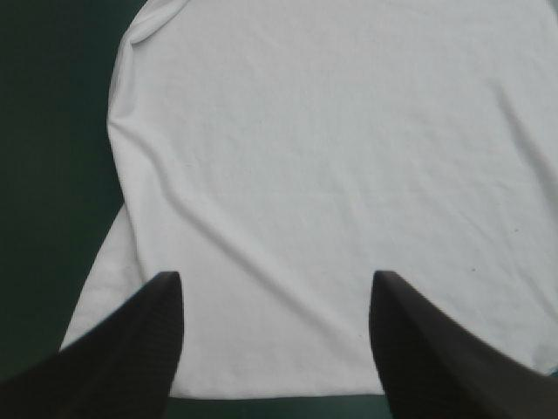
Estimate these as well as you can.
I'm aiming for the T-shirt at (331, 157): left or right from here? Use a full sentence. With the gripper as reference, the T-shirt at (331, 157) sits to the right.
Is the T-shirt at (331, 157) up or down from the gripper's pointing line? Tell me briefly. It's down.
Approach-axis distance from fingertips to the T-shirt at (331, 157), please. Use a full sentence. The T-shirt at (331, 157) lies ahead of the gripper tips, along the gripper axis, by 0.263 m.
